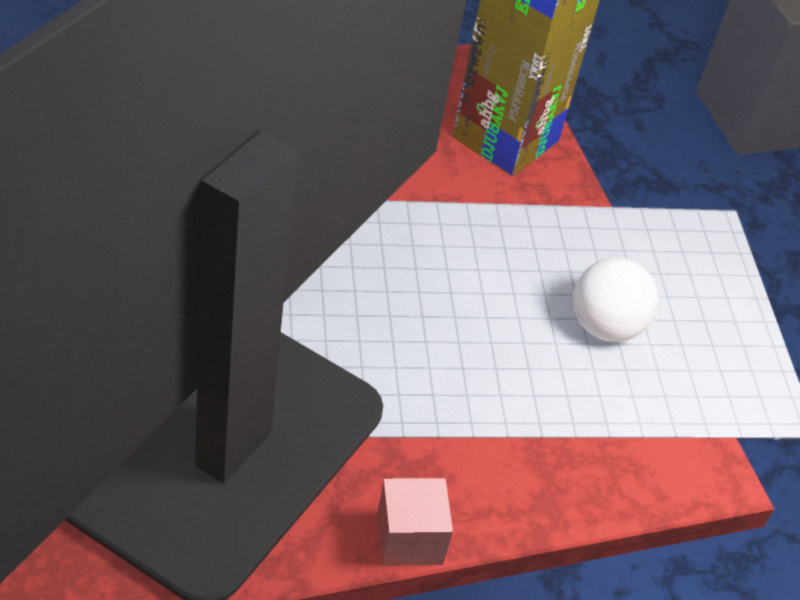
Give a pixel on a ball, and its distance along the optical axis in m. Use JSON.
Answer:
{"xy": [615, 299], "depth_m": 1.019}

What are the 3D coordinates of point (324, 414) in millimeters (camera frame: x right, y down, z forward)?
(-55, 83, 969)

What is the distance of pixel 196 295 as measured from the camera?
795 millimetres

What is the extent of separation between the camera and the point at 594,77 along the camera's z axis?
8.508 feet

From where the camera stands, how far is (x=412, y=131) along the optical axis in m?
0.981

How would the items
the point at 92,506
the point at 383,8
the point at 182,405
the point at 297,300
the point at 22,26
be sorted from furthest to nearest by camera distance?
the point at 22,26, the point at 297,300, the point at 182,405, the point at 92,506, the point at 383,8

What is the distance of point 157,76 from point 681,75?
213.3 cm

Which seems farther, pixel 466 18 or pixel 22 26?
pixel 466 18

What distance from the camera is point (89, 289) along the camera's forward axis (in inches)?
26.78

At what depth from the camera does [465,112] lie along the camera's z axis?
1182mm

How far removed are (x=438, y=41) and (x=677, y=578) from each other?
113.5 centimetres

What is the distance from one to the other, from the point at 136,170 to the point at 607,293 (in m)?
0.463

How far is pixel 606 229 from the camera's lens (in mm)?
1153

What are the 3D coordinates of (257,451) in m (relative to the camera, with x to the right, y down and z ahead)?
(-0.100, 0.107, 0.939)

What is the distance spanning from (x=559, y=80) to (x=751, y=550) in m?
1.001

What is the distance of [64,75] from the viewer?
1.876ft

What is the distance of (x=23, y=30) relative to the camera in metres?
2.467

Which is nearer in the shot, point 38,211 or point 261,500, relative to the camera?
point 38,211
